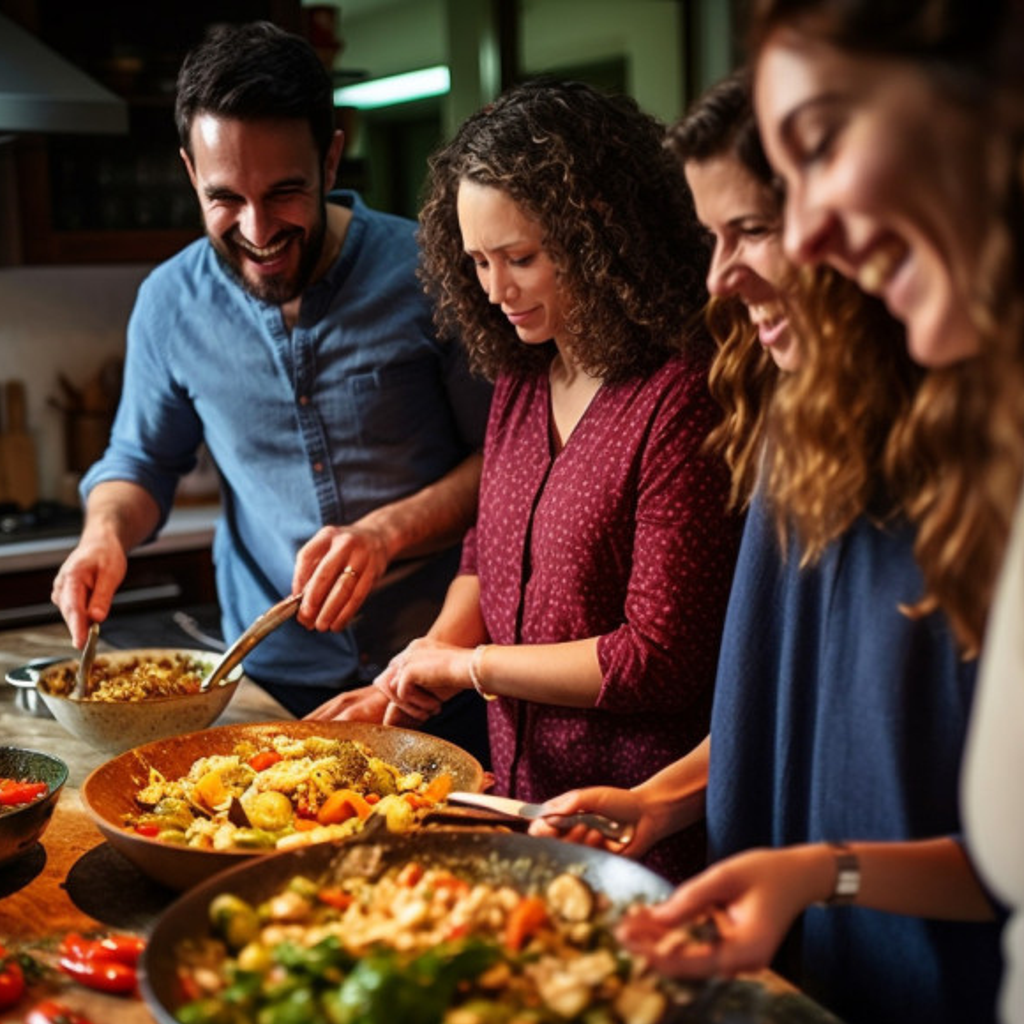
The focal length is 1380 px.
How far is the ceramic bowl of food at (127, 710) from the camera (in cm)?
202.3
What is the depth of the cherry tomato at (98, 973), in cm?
130.4
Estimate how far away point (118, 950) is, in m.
1.337
